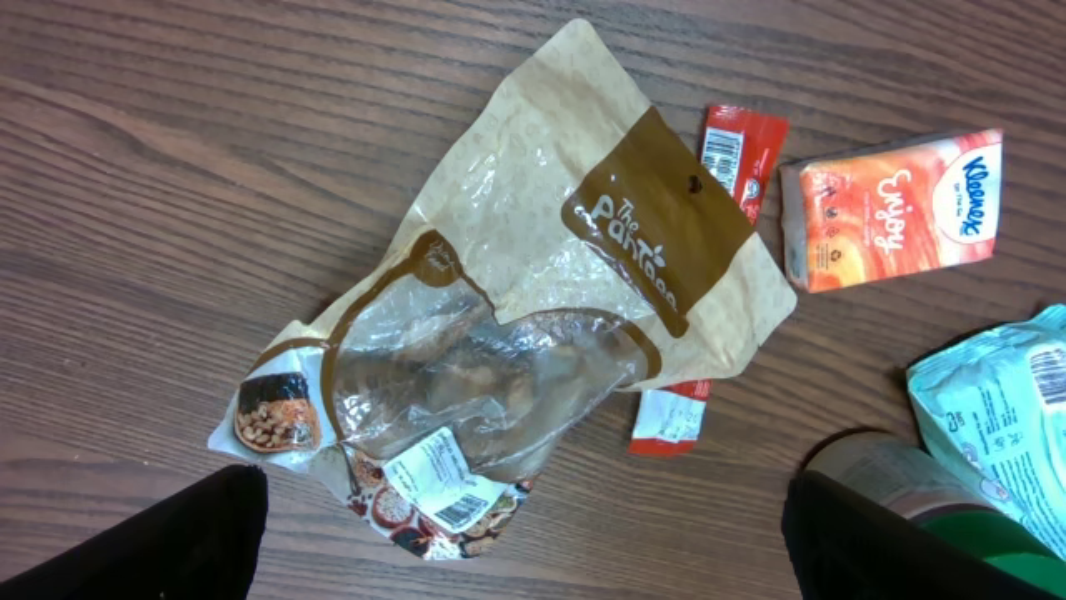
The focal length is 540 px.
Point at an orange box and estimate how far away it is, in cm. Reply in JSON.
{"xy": [890, 209], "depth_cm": 20.7}
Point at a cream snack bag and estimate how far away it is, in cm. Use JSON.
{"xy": [575, 280], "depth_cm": 20.2}
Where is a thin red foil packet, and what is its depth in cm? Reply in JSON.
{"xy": [745, 134], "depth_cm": 21.7}
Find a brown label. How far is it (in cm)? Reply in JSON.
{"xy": [650, 210], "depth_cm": 20.2}
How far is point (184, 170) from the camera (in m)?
0.225
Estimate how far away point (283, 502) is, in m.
0.270
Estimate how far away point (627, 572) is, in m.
0.284
